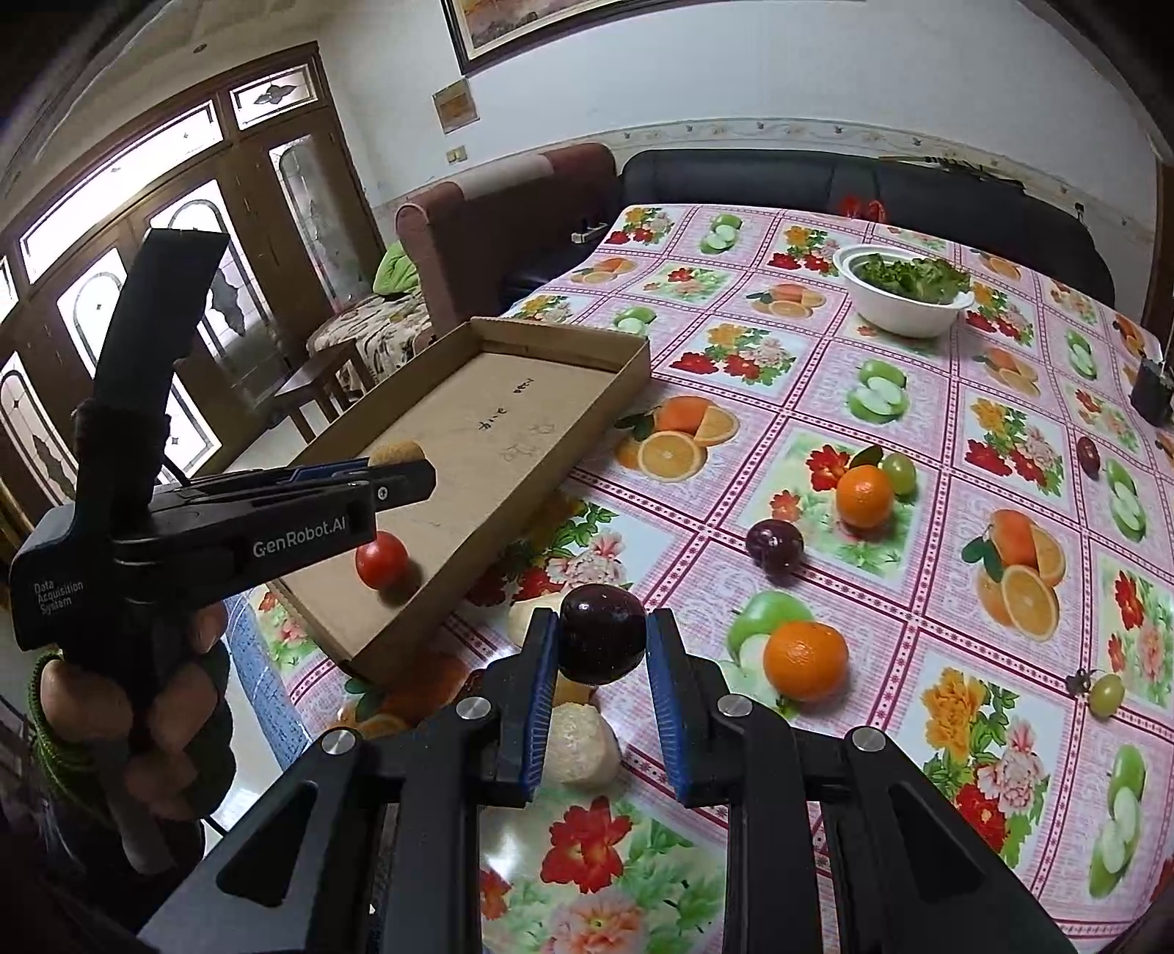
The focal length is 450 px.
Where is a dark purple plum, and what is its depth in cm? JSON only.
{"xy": [603, 632], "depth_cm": 11.1}
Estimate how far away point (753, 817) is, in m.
0.05
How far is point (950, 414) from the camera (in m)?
0.26
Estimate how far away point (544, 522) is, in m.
0.27
